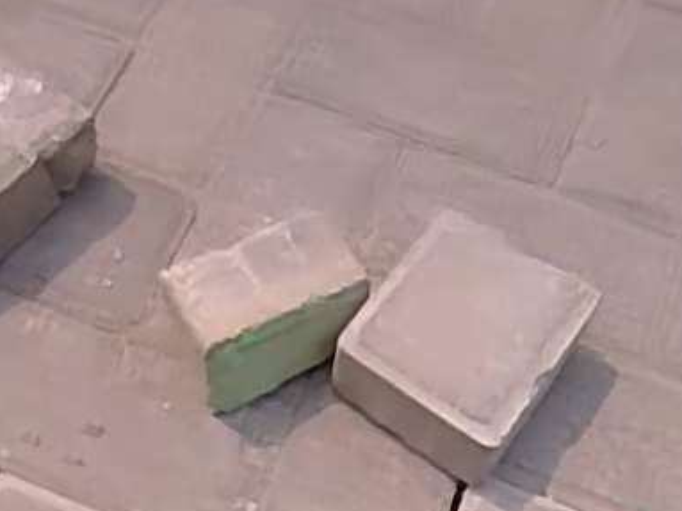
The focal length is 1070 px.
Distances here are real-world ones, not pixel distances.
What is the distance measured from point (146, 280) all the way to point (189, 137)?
0.394 ft

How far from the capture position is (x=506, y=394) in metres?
0.586

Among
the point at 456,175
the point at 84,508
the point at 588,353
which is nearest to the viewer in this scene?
the point at 84,508

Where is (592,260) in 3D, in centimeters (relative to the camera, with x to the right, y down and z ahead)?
(16.5, 0.3, 71.2)

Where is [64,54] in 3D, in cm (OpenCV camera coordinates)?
(-20.0, -14.6, 77.1)

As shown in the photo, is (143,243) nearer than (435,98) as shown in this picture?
Yes

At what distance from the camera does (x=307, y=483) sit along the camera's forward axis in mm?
616

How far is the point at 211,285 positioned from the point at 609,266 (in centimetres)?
27.4

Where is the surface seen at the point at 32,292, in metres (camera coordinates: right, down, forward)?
(-0.195, 0.024, 0.674)

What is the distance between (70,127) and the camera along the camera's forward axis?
65.1 centimetres

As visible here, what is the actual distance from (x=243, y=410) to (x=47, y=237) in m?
0.181

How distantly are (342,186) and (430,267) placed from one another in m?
0.129

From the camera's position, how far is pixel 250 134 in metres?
0.754

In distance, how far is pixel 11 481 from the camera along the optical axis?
23.44 inches

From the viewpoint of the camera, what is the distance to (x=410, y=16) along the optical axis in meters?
0.834

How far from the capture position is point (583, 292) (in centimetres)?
61.7

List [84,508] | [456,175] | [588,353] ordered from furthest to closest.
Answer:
[456,175]
[588,353]
[84,508]

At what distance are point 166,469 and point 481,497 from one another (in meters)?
0.181

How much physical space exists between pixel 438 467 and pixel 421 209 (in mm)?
181

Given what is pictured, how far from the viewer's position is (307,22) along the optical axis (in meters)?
0.813

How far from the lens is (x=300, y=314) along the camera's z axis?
0.592m

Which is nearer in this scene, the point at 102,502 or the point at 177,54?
the point at 102,502
